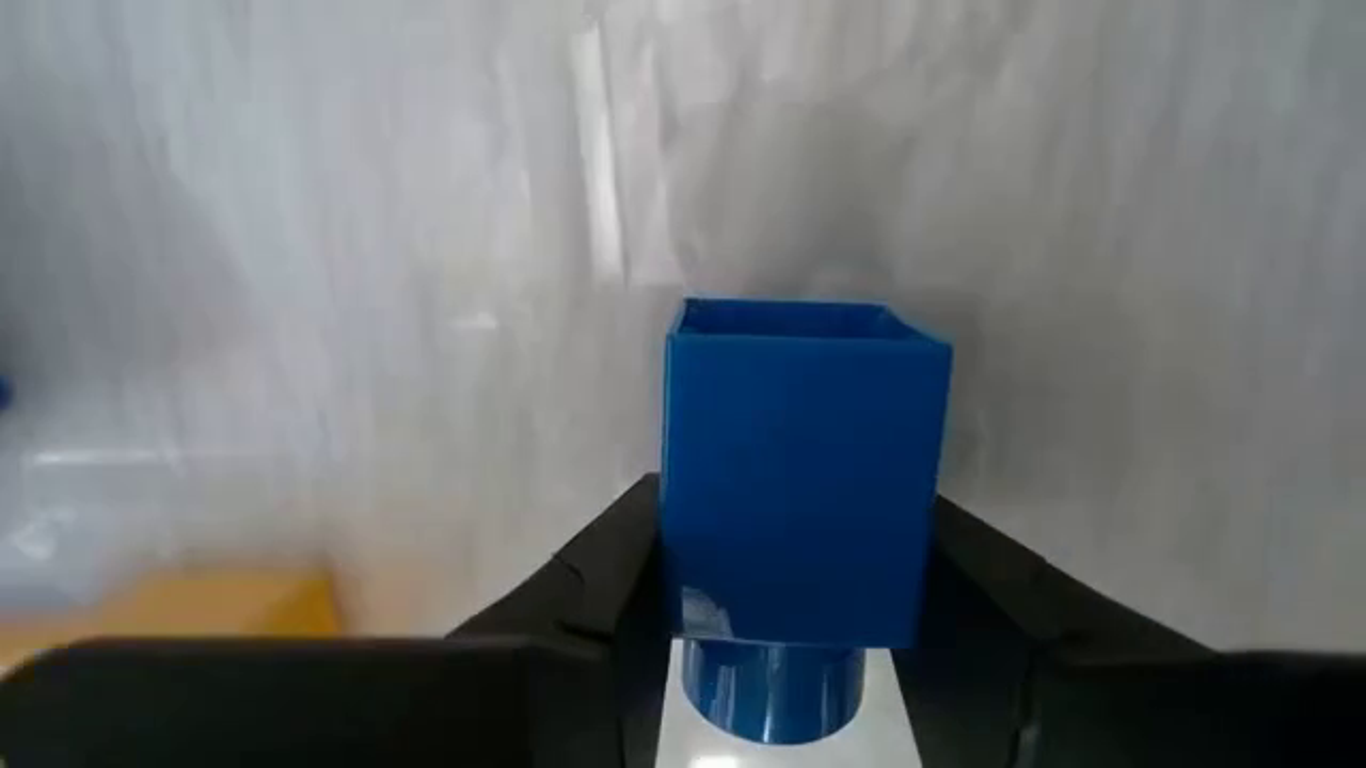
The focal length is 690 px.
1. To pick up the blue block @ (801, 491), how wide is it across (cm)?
2.9 centimeters
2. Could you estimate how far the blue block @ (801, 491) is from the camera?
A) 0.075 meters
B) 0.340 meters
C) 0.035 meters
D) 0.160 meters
A)
